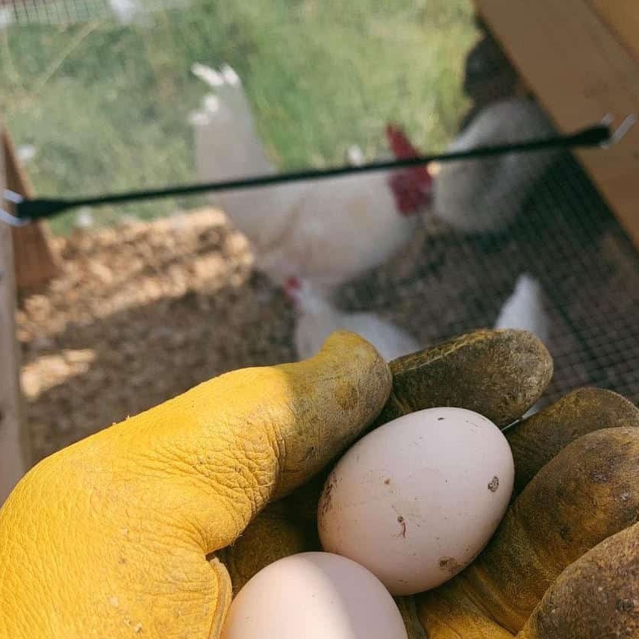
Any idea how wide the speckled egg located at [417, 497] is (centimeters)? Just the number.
4.0
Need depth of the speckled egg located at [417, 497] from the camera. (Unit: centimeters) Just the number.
28.9
